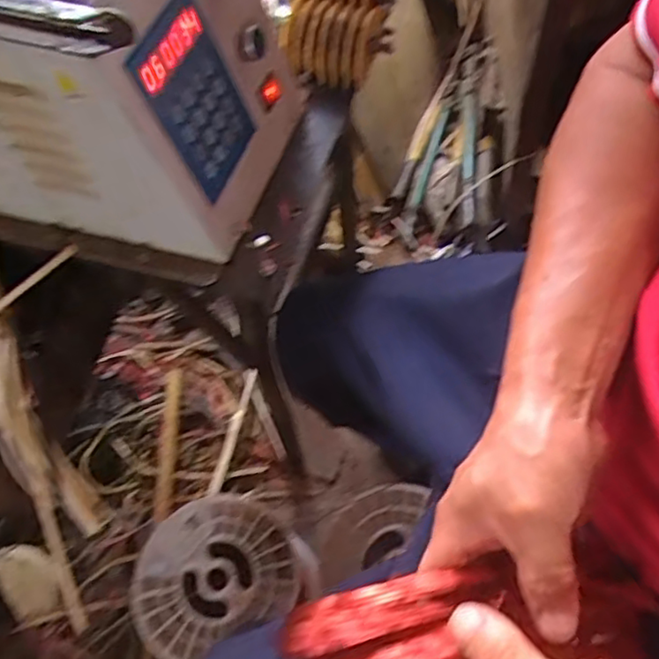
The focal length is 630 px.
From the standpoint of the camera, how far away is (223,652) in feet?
1.611

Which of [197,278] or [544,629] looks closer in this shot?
[544,629]

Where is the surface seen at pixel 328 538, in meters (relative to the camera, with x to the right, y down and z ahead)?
(-0.001, 0.257, 0.784)

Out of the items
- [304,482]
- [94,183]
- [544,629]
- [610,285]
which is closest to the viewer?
[544,629]

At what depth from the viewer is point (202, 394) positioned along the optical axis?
1.086 metres

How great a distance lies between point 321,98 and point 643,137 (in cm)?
35.9

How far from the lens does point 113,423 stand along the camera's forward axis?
1.034 meters

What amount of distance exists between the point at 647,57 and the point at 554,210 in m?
0.099

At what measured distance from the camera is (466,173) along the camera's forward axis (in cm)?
116.2

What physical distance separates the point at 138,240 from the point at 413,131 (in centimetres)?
83.4

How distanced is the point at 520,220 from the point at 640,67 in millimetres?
811

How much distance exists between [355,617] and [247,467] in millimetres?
724

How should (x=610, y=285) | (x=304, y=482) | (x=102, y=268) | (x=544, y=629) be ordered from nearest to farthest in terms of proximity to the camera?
(x=544, y=629), (x=610, y=285), (x=102, y=268), (x=304, y=482)

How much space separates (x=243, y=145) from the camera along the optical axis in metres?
0.546

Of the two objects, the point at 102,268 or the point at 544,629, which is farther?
the point at 102,268

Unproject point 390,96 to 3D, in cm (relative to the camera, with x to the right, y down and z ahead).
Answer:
(11.4, -43.8, 117.5)

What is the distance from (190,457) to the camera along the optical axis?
1.058 metres

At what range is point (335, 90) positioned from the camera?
634mm

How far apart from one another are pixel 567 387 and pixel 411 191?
37.43 inches

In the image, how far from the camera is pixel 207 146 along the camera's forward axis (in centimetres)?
50.9

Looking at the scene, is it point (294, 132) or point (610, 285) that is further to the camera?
point (294, 132)

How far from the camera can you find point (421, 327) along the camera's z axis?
22.05 inches

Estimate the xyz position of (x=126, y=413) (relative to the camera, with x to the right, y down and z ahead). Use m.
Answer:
(-0.336, 0.138, 1.053)
